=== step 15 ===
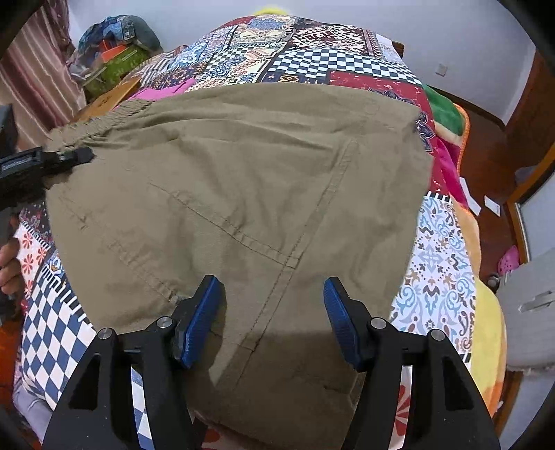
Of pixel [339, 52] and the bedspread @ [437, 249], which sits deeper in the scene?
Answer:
Pixel [339, 52]
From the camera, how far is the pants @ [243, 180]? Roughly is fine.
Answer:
16 centimeters
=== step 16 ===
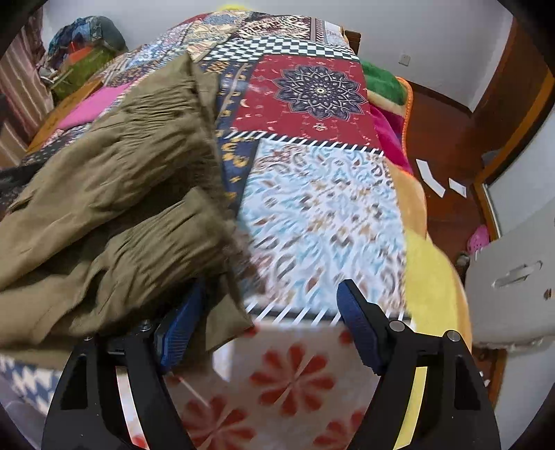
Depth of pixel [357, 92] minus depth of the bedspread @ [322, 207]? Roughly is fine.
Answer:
8 centimeters
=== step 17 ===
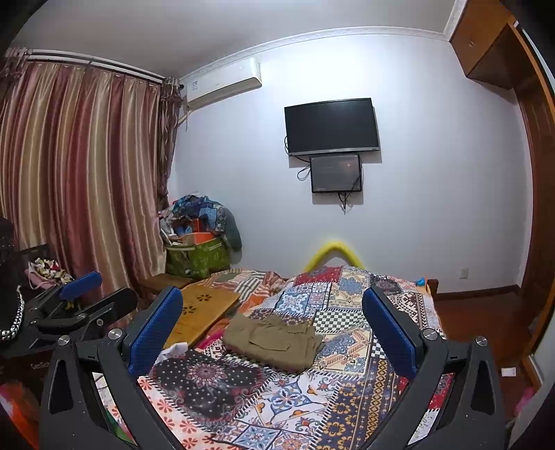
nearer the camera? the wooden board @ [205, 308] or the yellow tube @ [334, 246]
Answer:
The wooden board
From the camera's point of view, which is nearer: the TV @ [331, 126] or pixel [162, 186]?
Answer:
The TV @ [331, 126]
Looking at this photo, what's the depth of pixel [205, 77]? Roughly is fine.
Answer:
173 centimeters
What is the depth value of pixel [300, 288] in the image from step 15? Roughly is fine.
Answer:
12 centimeters
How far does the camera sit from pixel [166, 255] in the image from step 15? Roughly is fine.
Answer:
13 centimeters
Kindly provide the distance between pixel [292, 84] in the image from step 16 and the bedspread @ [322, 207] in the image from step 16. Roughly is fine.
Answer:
19 centimeters
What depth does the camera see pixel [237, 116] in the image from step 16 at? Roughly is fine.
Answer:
20 centimeters
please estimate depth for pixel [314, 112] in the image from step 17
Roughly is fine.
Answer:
150 centimeters
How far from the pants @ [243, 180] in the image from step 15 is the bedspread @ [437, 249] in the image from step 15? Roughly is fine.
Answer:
17 centimeters
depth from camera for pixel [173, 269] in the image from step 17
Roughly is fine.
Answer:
181 centimeters
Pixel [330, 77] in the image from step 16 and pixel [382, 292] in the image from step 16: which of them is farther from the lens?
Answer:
Pixel [330, 77] in the image from step 16
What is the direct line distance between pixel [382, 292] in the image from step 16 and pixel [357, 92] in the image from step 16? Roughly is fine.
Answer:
26 centimeters
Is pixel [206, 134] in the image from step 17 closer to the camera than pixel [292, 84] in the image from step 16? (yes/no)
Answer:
No
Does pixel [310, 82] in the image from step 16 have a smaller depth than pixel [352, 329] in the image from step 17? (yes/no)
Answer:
Yes
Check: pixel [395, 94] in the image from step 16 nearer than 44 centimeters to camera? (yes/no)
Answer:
Yes
